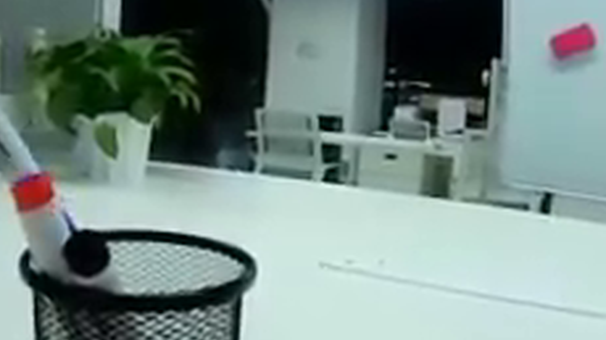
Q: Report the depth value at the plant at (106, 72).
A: 0.978 m
